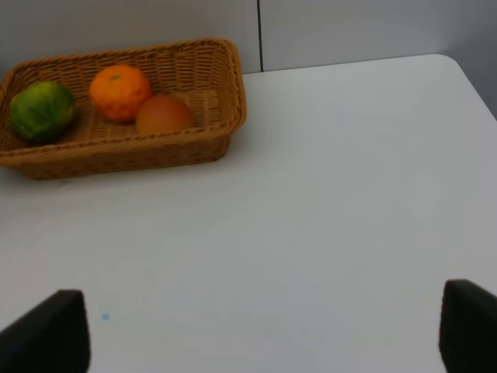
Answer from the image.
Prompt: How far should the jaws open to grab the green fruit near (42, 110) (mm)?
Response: 77 millimetres.

